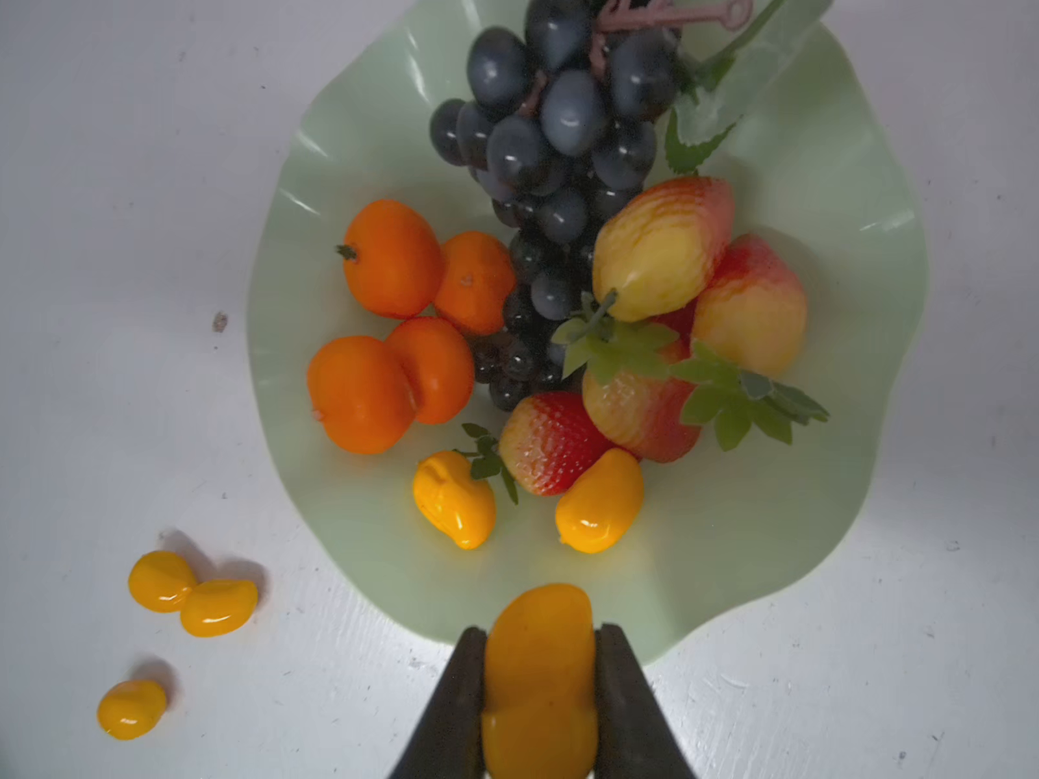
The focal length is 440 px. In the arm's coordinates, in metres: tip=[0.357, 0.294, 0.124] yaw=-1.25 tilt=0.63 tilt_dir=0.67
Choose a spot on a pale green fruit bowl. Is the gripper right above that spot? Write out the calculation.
Pale green fruit bowl: pixel (688, 572)
Going straight down, the gripper lands at: (521, 648)
Error right in the picture ~ 0.042 m
Error up in the picture ~ 0.006 m
Picture right, in the arm's axes = (cos(yaw), sin(yaw)) = (cos(-1.25), sin(-1.25)) = (0.315, -0.949)
Picture up, in the arm's axes = (-sin(yaw), cos(yaw)) = (0.949, 0.315)
Move = error right * picture right + error up * picture up = 0.042 * (0.315, -0.949) + 0.006 * (0.949, 0.315) = (0.019, -0.038) m
New position = tip + move = (0.357, 0.294) + (0.019, -0.038) = (0.376, 0.256) m
Distance to move = sqrt(0.019**2 + (-0.038)**2) = 0.042 m
Lined up (within 0.02 m)? 0.042 >= 0.02, so no
